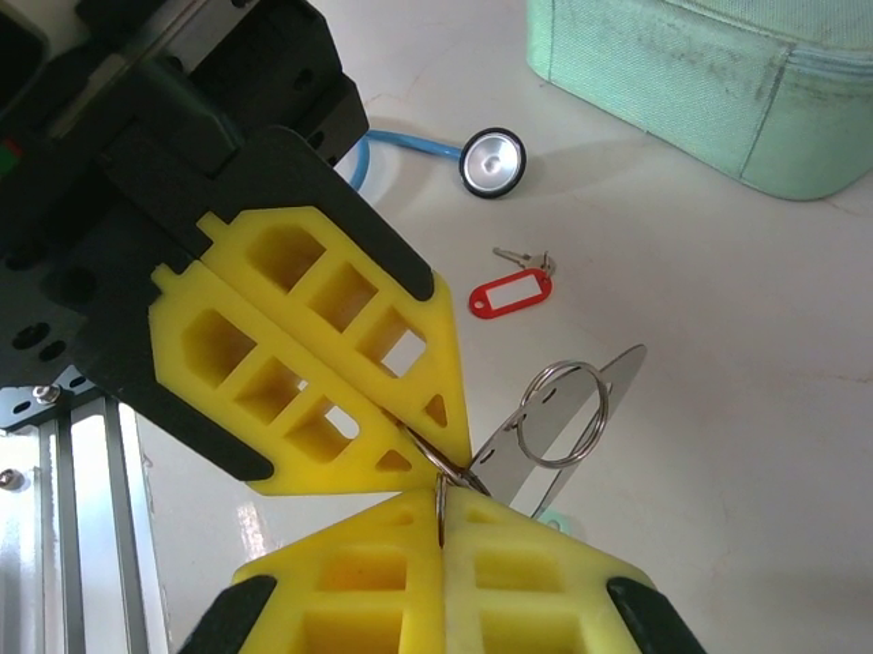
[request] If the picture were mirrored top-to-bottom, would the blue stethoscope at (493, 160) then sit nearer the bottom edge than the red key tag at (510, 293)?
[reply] yes
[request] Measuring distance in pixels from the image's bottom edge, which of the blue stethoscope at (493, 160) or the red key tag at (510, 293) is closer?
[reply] the red key tag
